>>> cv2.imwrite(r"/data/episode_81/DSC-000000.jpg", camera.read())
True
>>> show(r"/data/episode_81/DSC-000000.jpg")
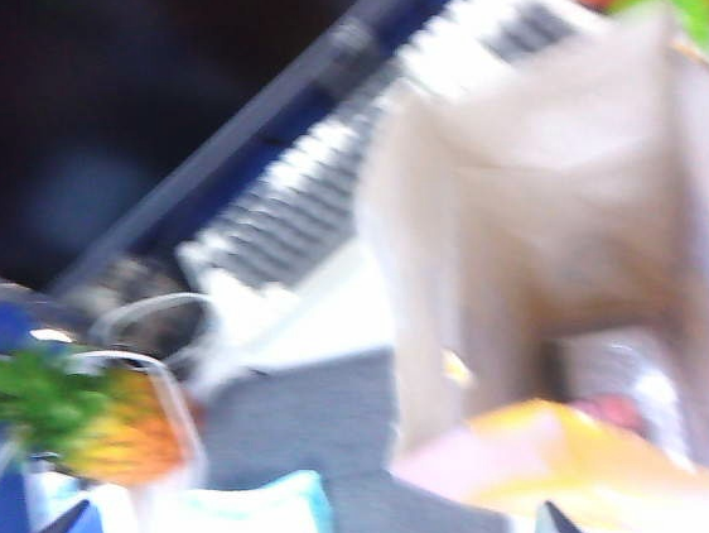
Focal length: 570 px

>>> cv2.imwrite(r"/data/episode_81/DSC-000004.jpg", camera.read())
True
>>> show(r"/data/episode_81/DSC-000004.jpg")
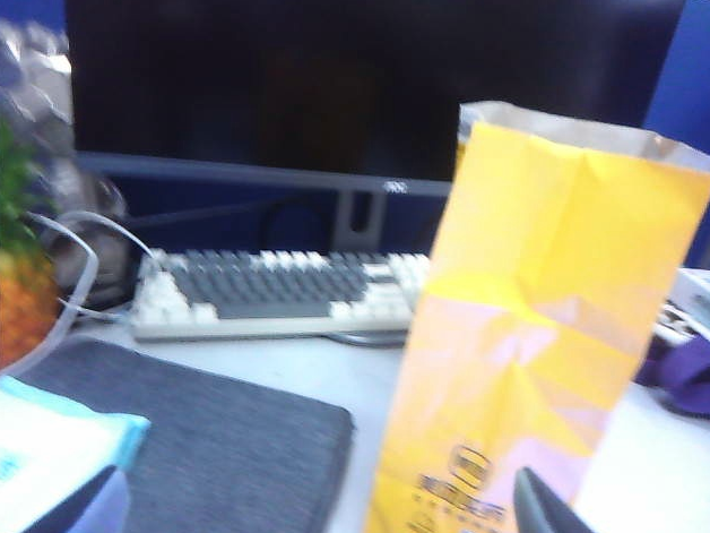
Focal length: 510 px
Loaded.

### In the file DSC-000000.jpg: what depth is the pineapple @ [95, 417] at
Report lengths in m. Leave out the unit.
0.465

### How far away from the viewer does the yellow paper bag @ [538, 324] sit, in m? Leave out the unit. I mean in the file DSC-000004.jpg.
0.224

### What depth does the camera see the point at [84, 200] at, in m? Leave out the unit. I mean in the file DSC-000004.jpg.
0.522

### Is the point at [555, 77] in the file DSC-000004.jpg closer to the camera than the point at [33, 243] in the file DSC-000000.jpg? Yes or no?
no

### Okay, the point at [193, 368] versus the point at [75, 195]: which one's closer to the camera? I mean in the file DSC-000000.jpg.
point at [75, 195]

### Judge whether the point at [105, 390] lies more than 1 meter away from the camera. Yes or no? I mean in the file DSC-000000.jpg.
no

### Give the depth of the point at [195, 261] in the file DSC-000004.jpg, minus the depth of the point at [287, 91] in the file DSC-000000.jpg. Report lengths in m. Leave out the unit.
0.161

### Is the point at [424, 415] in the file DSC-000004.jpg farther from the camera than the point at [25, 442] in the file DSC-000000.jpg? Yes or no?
no

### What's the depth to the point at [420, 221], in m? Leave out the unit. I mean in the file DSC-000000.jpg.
0.234

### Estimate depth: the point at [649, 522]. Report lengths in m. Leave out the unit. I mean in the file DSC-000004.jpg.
0.393

